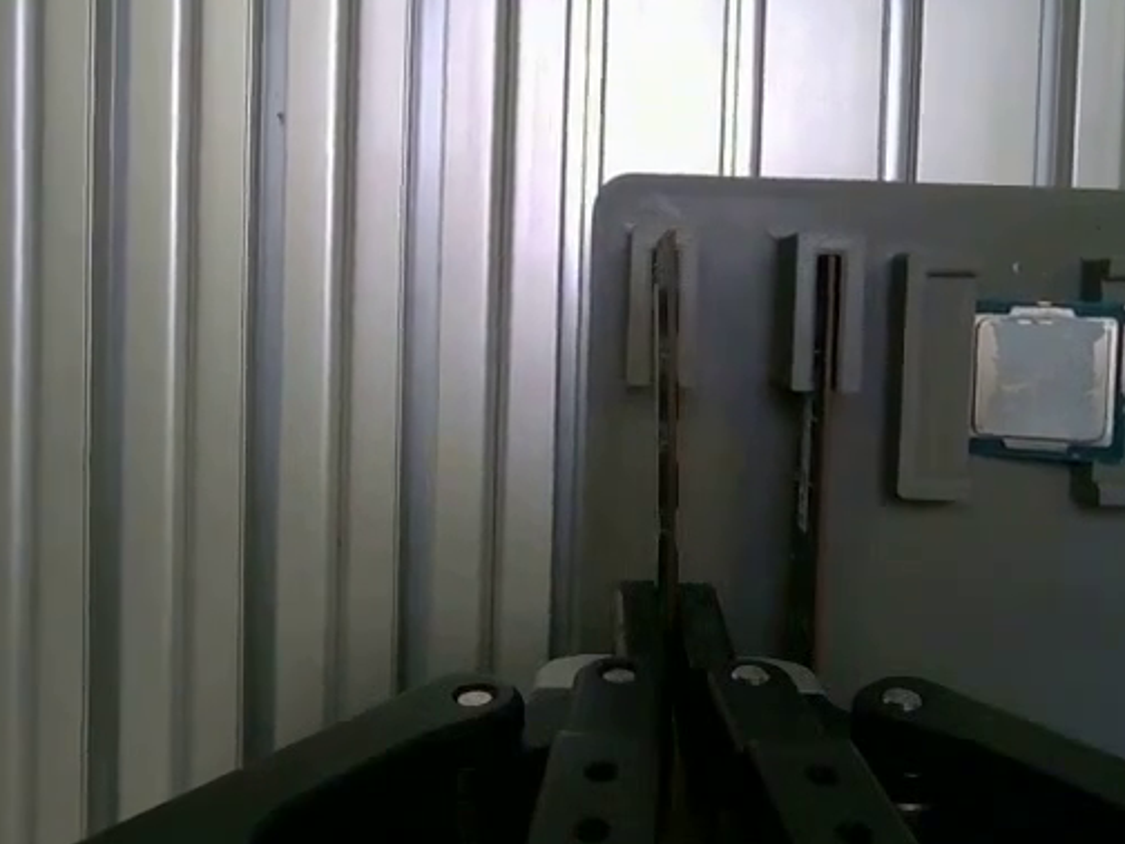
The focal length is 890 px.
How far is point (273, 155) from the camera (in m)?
0.219
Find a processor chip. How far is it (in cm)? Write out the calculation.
Pixel: (1050, 362)
Endpoints: (1048, 456), (1051, 304)
Size in the image = √((1051 − 1048)² + (456 − 304)²) = 152 px
Physical size ≈ 3.5 cm
Depth = focal length × physical size ÷ size in the image = 890 × 3.5 ÷ 152 = 20.5 cm
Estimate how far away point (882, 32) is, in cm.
21.6
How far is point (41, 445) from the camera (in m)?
0.220
